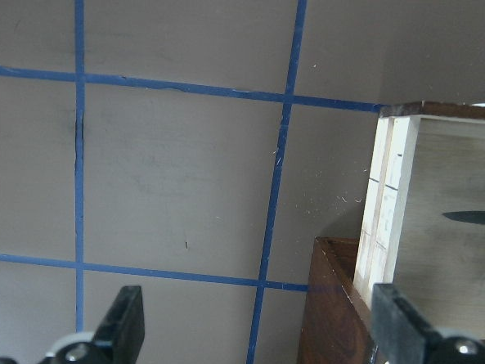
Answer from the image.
the drawer seen at [419, 205] separation from fingertips ... 248 mm
